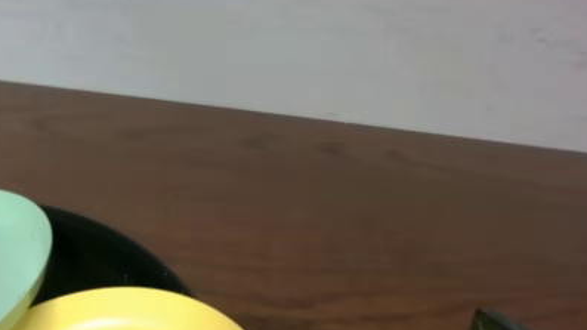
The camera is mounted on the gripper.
What's nearer the camera in this picture, the spot at pixel x=336, y=188 or the spot at pixel x=179, y=113?
The spot at pixel x=336, y=188
Quick one: depth of the spot at pixel x=121, y=209?
About 39.3 cm
I wonder if the spot at pixel x=558, y=144 is further away from the camera than the spot at pixel x=182, y=203.
Yes
Report the depth value at the spot at pixel x=58, y=216.
About 34.2 cm
If I'm looking through this camera, how far away is the spot at pixel x=543, y=258?
About 44.9 cm
If you stretched a string from the spot at pixel x=182, y=203 straight to the spot at pixel x=543, y=258, how long would it be?
About 31.8 cm
